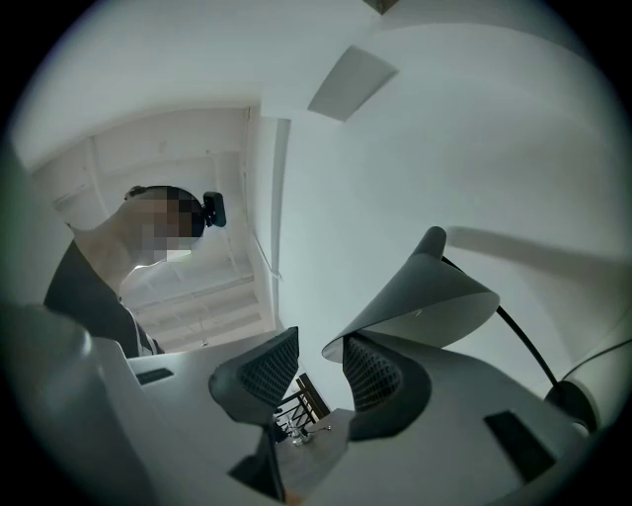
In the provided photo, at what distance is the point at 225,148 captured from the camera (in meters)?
1.146

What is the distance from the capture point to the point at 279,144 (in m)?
0.695

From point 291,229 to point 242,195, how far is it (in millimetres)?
1274

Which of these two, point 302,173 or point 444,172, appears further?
point 302,173

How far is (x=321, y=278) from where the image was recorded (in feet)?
2.401

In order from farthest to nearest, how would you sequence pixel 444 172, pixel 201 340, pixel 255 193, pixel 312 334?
pixel 201 340 > pixel 255 193 > pixel 312 334 > pixel 444 172

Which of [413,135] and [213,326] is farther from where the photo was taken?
[213,326]

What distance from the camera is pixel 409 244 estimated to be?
0.337 meters

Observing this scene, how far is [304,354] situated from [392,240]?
1.554m

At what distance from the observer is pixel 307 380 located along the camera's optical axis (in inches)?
82.79

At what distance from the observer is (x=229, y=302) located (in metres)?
3.097

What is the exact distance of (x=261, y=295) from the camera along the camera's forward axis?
103.33 inches

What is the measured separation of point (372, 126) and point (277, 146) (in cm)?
59.4

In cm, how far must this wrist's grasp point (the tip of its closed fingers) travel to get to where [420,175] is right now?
35.8

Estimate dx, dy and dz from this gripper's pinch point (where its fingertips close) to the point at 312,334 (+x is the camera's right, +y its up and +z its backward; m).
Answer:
(-0.062, -0.537, -0.936)

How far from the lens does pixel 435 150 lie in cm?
22.3

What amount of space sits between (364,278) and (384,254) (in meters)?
0.121

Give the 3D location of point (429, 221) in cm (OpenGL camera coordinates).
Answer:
(23.5, 7.4, -28.3)

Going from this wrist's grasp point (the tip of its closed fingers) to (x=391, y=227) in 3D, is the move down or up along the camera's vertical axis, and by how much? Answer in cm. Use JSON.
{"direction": "up", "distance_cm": 12.6}

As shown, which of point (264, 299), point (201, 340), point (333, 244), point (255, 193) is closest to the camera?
point (333, 244)

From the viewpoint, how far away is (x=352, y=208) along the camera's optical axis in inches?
18.25

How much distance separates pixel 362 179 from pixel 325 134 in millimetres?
257

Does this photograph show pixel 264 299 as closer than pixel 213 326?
Yes

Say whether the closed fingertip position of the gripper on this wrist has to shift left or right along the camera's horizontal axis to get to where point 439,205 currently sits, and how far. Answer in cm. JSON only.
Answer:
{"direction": "right", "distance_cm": 25.2}

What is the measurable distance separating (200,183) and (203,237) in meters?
0.792

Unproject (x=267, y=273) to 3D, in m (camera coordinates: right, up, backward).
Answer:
(-0.597, -0.192, -1.572)

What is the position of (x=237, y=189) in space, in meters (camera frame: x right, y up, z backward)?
(-1.030, 0.813, -1.599)
